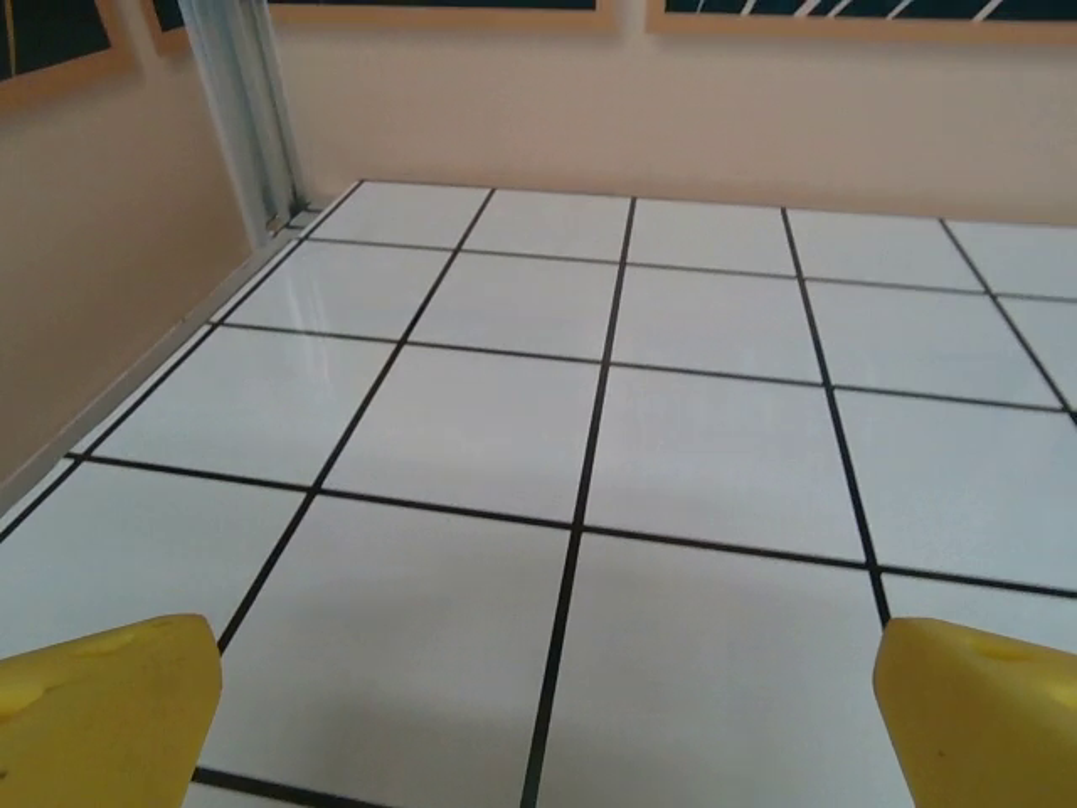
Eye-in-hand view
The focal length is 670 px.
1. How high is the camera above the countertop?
It's 7.2 in up.
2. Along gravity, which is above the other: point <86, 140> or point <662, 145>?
It's point <86, 140>.
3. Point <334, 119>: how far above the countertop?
Its height is 1.6 in.
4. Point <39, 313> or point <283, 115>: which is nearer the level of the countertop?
It's point <39, 313>.
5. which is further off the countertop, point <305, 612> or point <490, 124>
It's point <490, 124>.
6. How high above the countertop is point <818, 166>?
It's 1.0 in up.
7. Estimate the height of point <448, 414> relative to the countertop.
It's 0.0 in up.
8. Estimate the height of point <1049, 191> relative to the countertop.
It's 0.7 in up.
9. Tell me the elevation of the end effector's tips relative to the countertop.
I'd estimate 3.8 in.
